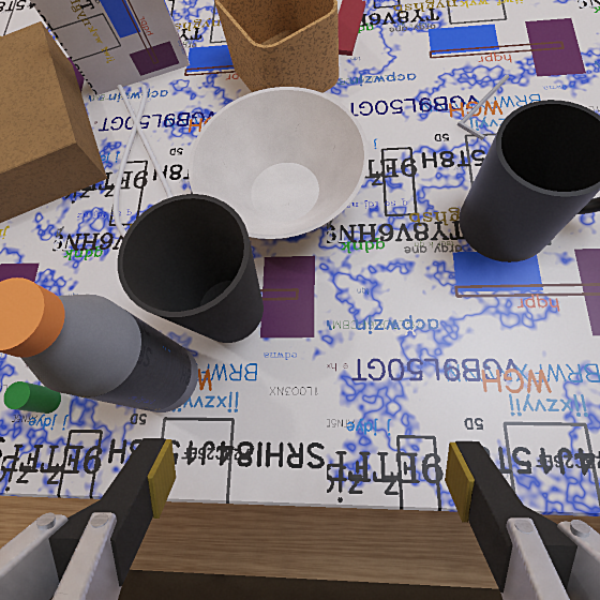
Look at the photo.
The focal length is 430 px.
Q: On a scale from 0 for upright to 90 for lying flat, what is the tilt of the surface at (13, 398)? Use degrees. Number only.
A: 90
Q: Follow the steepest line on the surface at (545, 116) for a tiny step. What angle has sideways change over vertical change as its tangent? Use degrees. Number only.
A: 0
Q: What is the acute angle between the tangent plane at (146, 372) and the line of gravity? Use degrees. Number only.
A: 0
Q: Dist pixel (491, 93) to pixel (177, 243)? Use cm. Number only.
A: 29
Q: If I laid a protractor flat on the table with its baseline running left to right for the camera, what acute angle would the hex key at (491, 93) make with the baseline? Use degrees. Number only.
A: 46
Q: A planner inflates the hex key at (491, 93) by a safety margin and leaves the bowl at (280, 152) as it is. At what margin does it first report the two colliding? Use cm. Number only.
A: 10
